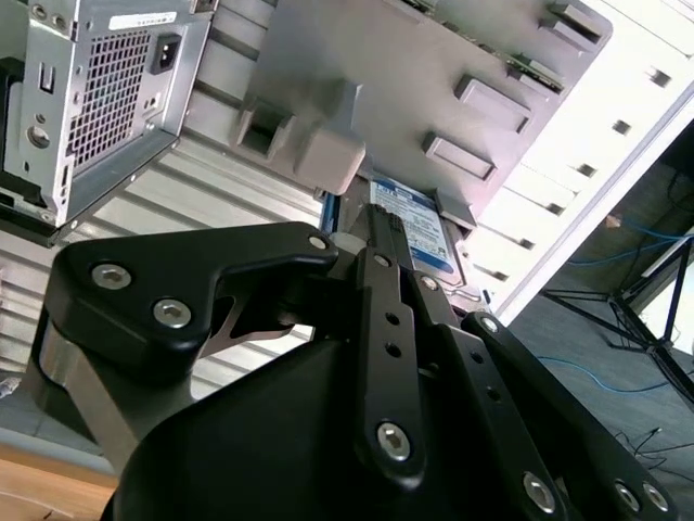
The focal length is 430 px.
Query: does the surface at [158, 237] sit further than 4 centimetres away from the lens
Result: yep
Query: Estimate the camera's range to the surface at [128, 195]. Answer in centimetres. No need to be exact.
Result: 38 centimetres
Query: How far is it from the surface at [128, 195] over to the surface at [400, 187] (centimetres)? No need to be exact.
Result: 24 centimetres
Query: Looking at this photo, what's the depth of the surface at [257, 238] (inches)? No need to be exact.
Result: 4 inches
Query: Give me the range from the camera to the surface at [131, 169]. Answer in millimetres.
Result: 278 millimetres
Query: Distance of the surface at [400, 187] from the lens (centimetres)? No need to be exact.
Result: 34 centimetres
